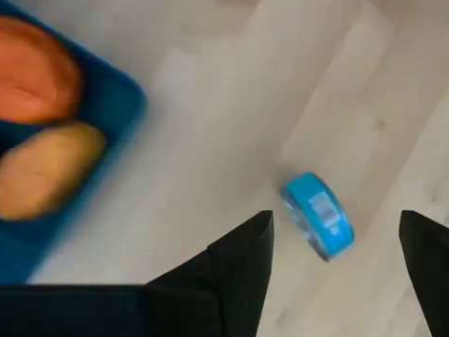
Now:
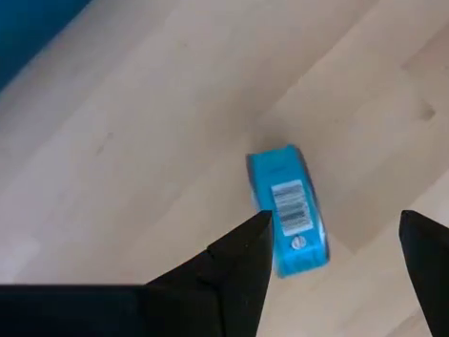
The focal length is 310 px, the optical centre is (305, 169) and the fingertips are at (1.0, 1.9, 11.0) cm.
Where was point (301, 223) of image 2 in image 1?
[334, 217]
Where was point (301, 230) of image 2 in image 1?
[334, 221]
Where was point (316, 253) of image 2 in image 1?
[345, 233]
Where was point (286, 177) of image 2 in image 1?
[314, 192]
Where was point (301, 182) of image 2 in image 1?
[324, 192]
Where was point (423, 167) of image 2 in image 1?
[390, 162]
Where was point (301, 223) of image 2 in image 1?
[334, 217]
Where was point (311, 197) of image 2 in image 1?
[332, 197]
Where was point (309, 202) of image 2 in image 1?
[332, 201]
